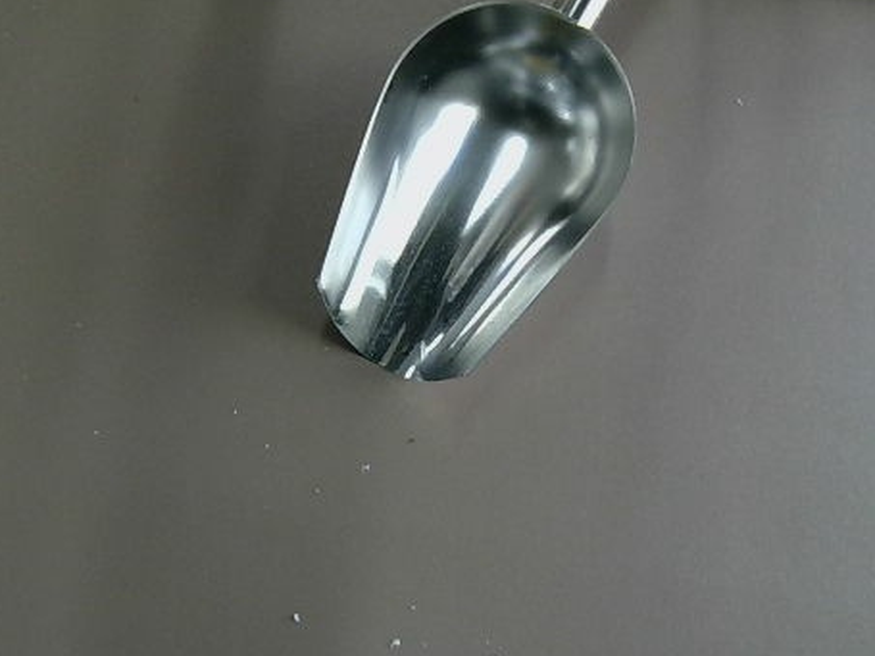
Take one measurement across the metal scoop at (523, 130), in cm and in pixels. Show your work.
Actual span ≈ 9.7 cm
Edge pixels: (387, 79), (628, 169)
Span in the image = √((628 - 387)² + (169 - 79)²) = 257 px
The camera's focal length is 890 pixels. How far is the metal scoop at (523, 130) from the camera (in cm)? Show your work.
Depth = focal length · actual span / span in the image = 890 · 9.7 / 257 = 33.6 cm
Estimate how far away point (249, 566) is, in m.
0.34
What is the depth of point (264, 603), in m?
0.34
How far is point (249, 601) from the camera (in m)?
0.34
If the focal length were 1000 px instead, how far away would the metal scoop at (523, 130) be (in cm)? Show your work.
Depth = focal length · actual span / span in the image = 1000 · 9.7 / 257 = 37.7 cm
